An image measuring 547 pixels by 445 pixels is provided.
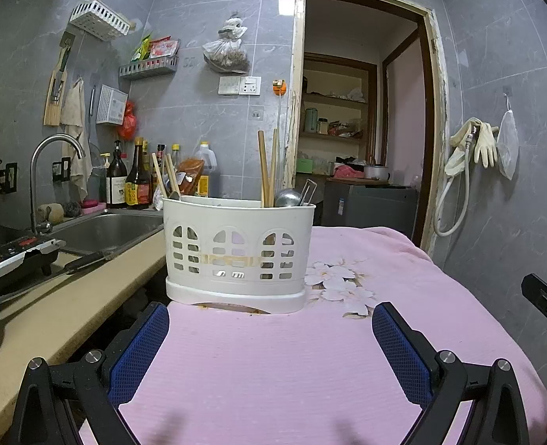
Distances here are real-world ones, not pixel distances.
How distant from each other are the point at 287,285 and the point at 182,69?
3.404 feet

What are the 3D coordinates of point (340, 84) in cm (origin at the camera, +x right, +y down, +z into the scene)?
(67.2, -138.7, 206.5)

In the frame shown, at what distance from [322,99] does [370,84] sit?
1.683ft

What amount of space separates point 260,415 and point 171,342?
11.8cm

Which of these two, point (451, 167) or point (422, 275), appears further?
point (451, 167)

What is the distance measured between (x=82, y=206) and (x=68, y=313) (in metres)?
0.673

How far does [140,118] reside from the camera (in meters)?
0.910

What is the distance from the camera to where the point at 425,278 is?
1.278 feet

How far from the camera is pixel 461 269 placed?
2.786ft

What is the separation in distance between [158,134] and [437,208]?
48.48 inches

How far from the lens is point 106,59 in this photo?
2.098 feet

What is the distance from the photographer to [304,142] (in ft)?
7.222

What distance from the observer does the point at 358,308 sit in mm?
292

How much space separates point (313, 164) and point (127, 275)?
2.041 meters

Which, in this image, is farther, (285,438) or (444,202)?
(444,202)

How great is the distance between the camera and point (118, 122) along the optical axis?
775mm

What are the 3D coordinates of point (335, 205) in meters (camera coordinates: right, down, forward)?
(0.401, -0.113, 1.539)

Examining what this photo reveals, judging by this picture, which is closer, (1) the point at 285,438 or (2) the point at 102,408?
(2) the point at 102,408

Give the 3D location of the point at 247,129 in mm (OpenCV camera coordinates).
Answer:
(-103, -376, 920)

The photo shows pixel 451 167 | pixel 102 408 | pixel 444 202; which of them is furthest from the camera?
pixel 444 202

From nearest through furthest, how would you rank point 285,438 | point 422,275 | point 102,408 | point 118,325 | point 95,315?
point 102,408
point 285,438
point 95,315
point 118,325
point 422,275

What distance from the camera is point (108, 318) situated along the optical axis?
0.236 m

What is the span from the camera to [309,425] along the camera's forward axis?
4.95 inches
